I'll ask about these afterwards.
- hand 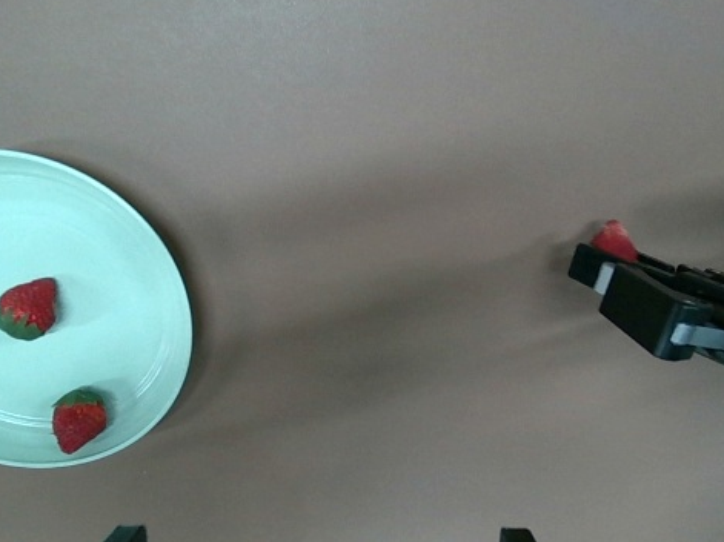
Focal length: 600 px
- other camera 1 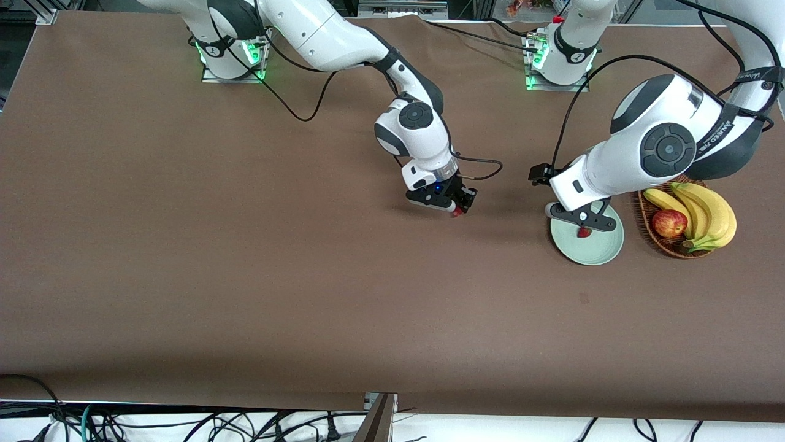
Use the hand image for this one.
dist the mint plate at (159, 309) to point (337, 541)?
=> approx. 22.3 centimeters
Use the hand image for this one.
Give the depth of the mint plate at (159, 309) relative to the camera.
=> approx. 36.9 centimeters
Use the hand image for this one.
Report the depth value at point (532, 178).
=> approx. 37.7 centimeters
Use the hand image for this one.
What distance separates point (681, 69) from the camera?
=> approx. 36.7 centimeters
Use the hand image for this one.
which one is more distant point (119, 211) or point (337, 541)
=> point (337, 541)
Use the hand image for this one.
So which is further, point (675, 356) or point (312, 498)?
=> point (312, 498)
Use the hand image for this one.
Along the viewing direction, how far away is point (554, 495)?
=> approx. 44.7 centimeters
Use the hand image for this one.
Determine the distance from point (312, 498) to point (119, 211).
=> approx. 24.1 centimeters
